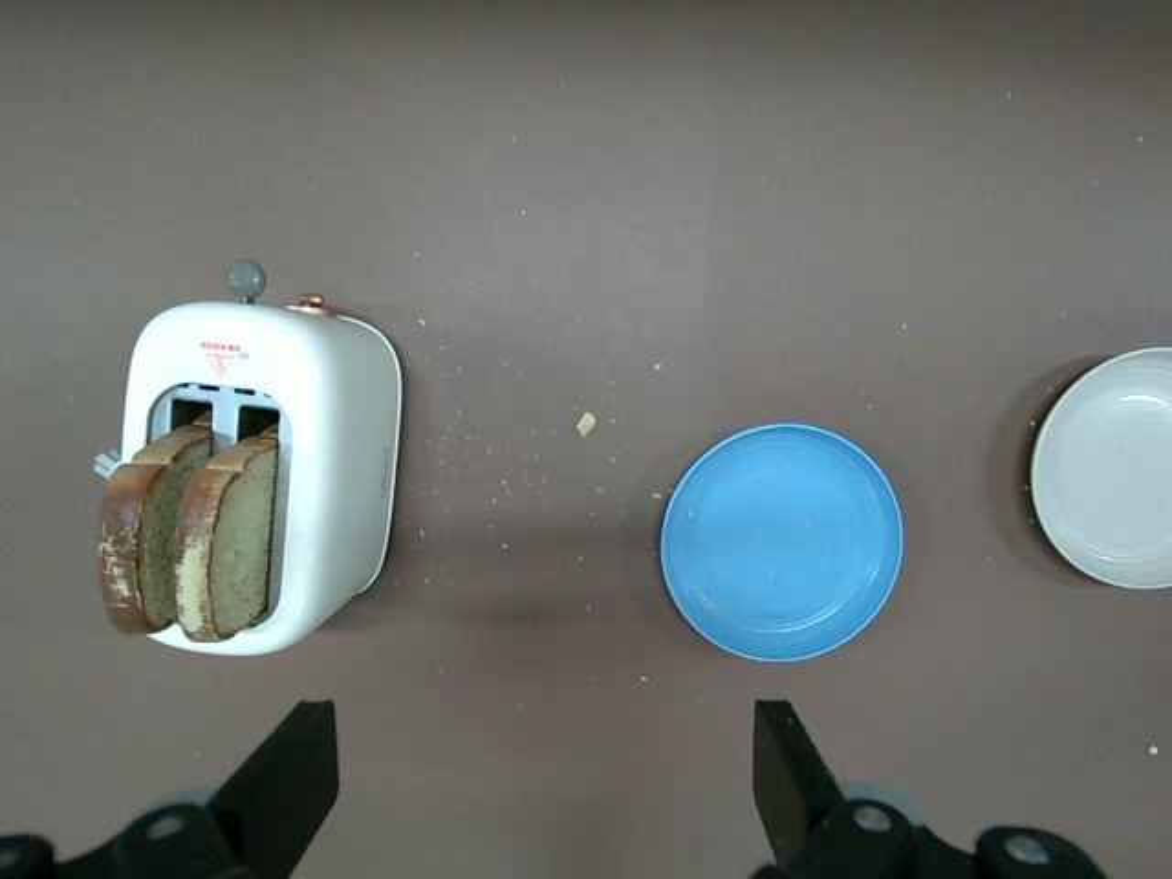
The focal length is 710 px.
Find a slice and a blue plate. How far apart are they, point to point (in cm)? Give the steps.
Slice: at (143, 489), depth ≈ 36.6 cm
Blue plate: at (782, 526), depth ≈ 59.5 cm
Gap in the image plane ≈ 39.6 cm
Depth gap = 59.5 - 36.6 = 22.9 cm
Total distance = √(gap in the image plane² + depth gap²) = √(39.6² + 22.9²) = 45.7 cm
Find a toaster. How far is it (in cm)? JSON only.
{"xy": [306, 370], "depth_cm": 42.9}
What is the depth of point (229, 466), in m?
0.386
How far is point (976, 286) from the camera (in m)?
0.579
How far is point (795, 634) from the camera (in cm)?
60.0
